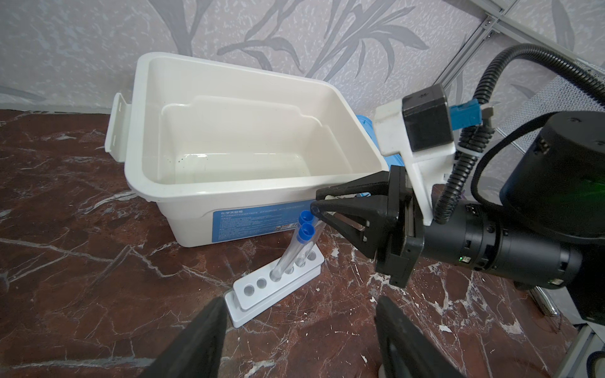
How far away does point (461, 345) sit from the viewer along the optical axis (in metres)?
0.394

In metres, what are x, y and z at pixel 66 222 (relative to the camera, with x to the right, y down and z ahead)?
(-0.329, 0.045, 0.296)

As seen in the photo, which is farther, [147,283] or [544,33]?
[544,33]

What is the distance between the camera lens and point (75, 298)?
0.256m

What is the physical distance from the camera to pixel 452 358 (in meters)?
0.373

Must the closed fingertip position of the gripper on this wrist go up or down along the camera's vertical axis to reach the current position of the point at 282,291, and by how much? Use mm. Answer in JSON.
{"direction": "down", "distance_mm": 100}

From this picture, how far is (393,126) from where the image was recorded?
14.5 centimetres

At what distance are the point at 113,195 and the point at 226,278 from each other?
0.721 feet

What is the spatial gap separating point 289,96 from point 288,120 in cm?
5.0

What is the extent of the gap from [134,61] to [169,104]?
0.163m

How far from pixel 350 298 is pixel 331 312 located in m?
0.045

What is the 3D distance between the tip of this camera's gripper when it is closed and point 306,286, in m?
0.284

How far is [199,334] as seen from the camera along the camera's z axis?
7.2 centimetres

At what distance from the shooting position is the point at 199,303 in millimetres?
295

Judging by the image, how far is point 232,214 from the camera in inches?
10.68

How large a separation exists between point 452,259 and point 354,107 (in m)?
0.632

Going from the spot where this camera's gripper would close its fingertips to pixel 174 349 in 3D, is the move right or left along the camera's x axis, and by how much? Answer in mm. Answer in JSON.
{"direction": "left", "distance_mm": 39}

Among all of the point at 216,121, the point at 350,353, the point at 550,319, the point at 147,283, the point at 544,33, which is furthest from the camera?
the point at 544,33

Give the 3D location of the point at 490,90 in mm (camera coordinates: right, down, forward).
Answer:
(127, -61, 142)

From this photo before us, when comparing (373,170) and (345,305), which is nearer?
(373,170)

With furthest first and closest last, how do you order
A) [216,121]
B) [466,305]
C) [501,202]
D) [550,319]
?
[550,319], [466,305], [216,121], [501,202]

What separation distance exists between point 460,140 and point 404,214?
6.8 cm

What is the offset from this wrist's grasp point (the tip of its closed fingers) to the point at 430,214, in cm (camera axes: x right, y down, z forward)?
(10.2, -3.1, 7.2)

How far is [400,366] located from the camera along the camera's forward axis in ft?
0.252

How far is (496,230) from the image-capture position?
168 millimetres

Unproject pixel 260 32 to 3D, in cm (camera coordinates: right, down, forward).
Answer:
(-8.7, -31.1, 45.4)

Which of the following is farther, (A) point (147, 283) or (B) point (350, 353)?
(B) point (350, 353)
